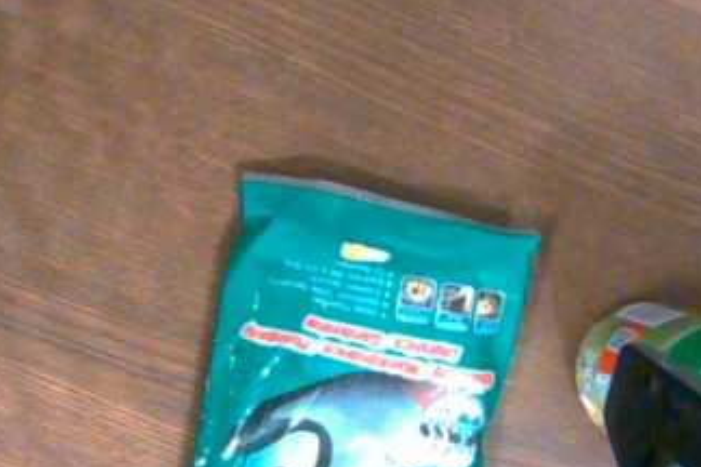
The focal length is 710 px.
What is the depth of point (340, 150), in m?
0.342
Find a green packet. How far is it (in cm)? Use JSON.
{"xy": [377, 284], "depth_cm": 31.2}
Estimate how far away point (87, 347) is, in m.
0.327
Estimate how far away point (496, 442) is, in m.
0.333
